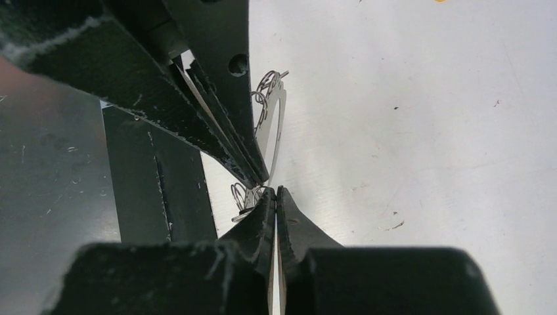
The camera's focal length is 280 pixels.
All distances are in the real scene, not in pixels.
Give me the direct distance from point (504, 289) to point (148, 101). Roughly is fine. ~0.46 metres.
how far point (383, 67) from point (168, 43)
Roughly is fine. ~0.37 metres.
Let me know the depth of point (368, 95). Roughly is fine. ~0.39 metres.
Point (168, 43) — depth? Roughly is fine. ~0.09 metres.
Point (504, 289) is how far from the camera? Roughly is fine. ~0.35 metres.
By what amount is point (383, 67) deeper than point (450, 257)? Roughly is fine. ~0.37 metres.
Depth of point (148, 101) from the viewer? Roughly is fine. ~0.09 metres.
